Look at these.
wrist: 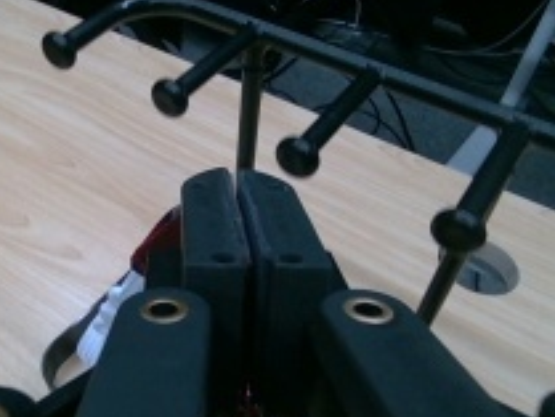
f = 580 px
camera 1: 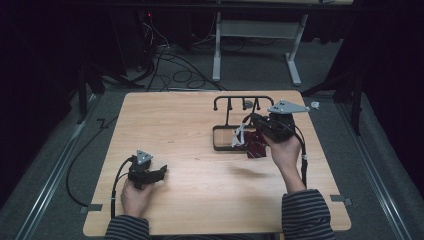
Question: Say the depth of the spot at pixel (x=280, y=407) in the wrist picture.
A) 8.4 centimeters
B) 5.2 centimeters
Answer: A) 8.4 centimeters

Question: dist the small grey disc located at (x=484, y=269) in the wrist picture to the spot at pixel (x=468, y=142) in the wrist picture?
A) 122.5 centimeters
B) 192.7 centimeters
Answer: A) 122.5 centimeters

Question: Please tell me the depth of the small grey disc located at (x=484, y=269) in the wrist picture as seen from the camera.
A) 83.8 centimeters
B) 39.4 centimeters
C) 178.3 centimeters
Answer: B) 39.4 centimeters

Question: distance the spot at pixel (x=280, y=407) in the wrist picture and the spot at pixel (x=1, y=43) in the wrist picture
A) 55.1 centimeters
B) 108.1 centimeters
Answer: A) 55.1 centimeters

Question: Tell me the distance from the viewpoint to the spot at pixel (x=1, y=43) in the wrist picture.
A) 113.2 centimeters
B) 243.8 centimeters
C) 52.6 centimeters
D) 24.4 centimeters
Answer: C) 52.6 centimeters

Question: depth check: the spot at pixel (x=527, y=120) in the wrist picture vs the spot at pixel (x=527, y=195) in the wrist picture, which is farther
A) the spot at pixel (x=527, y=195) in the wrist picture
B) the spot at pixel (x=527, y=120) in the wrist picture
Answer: A) the spot at pixel (x=527, y=195) in the wrist picture

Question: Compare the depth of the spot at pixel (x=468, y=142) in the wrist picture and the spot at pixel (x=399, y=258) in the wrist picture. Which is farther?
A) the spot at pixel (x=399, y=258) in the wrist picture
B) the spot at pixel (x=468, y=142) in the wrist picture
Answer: B) the spot at pixel (x=468, y=142) in the wrist picture

